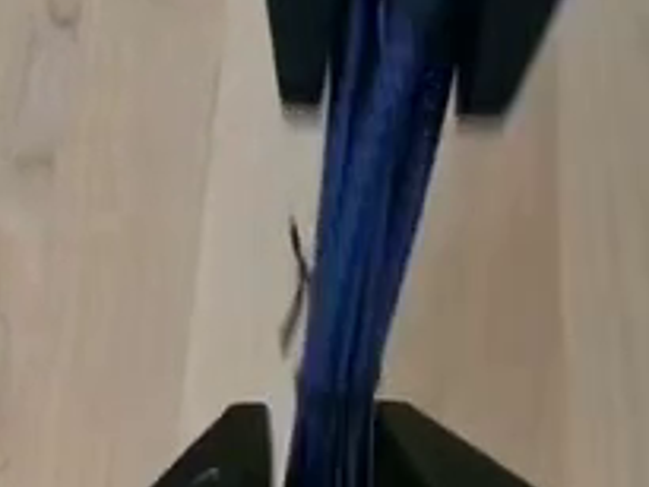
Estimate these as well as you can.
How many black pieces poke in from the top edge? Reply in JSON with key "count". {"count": 2}
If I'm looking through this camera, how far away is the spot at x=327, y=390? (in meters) around 0.10 m
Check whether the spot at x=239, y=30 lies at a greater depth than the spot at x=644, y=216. yes
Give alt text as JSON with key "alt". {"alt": "A long blue bundle between black gripper-like pieces, above a pale wooden surface"}
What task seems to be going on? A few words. handling a long, flexible bundle
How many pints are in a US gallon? There are 8 pints in a US gallon.
